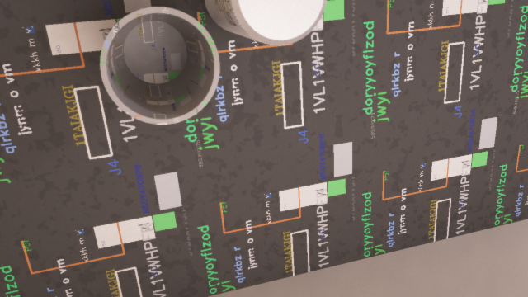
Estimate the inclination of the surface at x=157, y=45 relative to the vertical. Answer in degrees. 90 deg
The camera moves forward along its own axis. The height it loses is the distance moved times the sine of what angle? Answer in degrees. 65 deg
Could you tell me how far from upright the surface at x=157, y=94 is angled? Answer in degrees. 9 deg
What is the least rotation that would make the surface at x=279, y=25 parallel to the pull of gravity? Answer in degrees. 90 deg
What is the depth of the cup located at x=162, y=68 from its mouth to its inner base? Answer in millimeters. 92 millimetres
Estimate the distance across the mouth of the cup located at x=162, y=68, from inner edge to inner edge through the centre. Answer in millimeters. 72 millimetres
